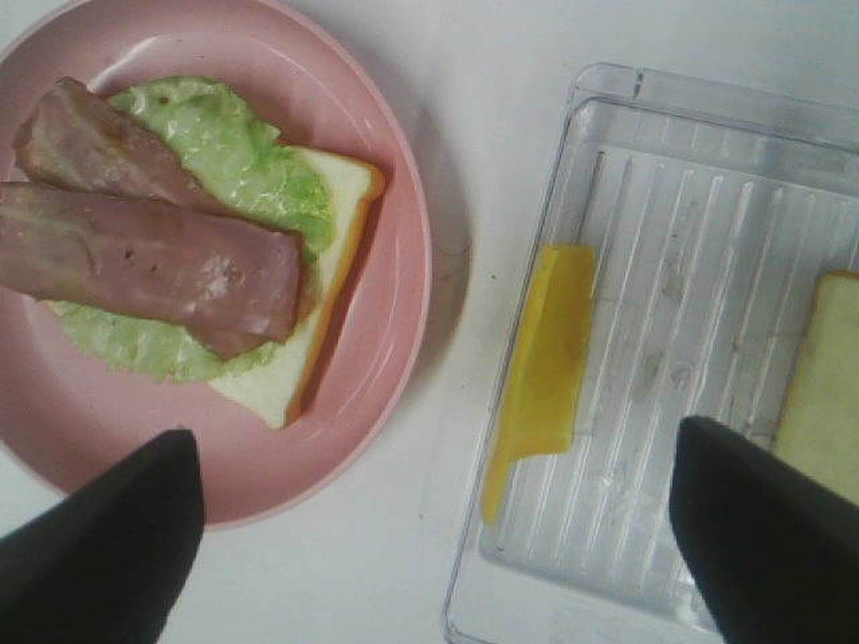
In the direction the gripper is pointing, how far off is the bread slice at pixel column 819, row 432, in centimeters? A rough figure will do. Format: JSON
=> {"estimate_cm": 10}
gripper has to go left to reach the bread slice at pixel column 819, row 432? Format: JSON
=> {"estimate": false}
